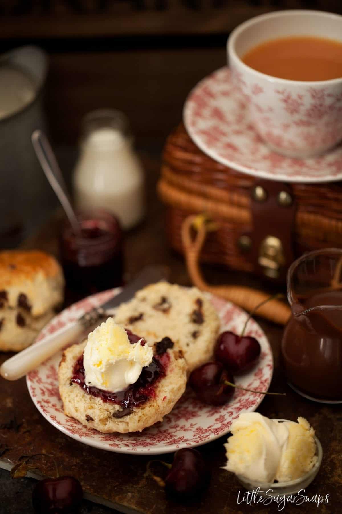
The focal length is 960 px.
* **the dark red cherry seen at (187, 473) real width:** 0.024 m
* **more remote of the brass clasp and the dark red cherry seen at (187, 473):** the brass clasp
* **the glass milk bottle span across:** 0.057 m
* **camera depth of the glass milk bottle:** 0.794 m
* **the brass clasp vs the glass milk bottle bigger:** the glass milk bottle
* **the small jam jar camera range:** 0.715 m
